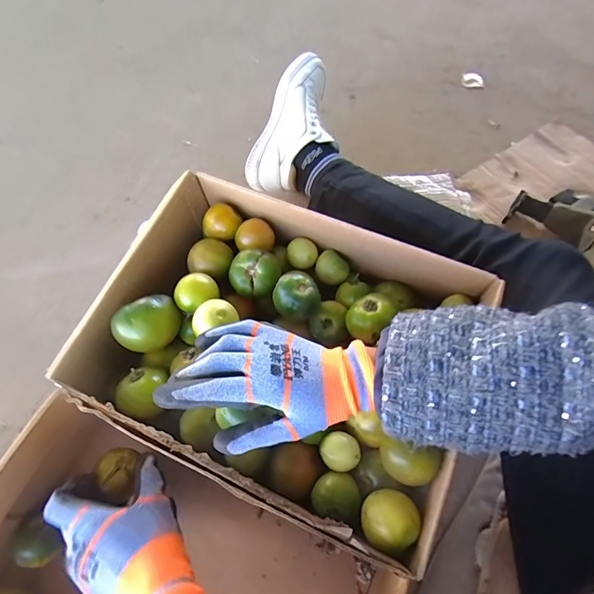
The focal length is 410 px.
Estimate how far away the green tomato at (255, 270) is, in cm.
44.8
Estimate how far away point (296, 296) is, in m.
0.402
